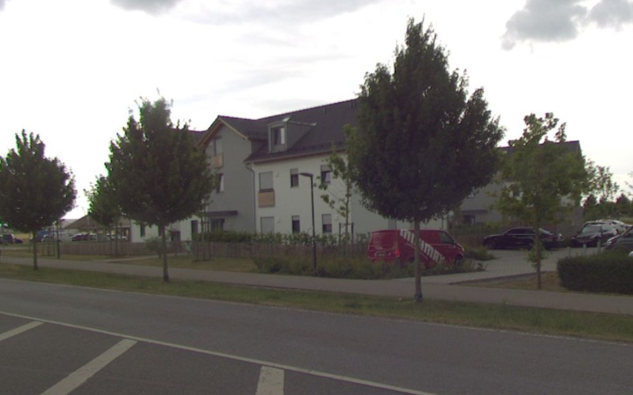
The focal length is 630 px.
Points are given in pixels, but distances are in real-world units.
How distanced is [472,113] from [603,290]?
23.5 ft

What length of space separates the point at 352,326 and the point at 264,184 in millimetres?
32369

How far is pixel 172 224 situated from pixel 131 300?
922 centimetres

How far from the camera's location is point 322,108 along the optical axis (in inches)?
1773

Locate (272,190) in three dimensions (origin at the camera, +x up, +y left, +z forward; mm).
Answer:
(421, 2847, 41446)

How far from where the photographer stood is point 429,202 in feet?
50.6

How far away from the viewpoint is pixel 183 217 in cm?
2371

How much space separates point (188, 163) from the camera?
23.8 m

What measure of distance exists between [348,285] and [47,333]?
549 inches

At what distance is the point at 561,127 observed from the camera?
20.9 m

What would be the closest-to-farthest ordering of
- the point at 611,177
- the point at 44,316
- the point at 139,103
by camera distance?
the point at 44,316
the point at 139,103
the point at 611,177

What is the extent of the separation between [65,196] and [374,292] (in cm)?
2002

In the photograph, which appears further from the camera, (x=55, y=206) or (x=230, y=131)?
(x=230, y=131)

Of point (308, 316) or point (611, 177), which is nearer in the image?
point (308, 316)

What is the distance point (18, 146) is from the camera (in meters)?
32.5

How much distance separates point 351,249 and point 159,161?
36.4ft

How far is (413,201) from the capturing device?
49.5ft

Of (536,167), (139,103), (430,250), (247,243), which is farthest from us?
(247,243)

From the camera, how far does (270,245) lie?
35.7 m

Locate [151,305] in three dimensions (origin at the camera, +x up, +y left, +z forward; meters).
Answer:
(-2.29, 3.55, 13.70)

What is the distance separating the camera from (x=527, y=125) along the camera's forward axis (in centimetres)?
2119

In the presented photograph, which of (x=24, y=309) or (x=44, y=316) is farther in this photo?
(x=24, y=309)

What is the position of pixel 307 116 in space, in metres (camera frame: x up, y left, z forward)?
(5.58, 0.61, 45.36)
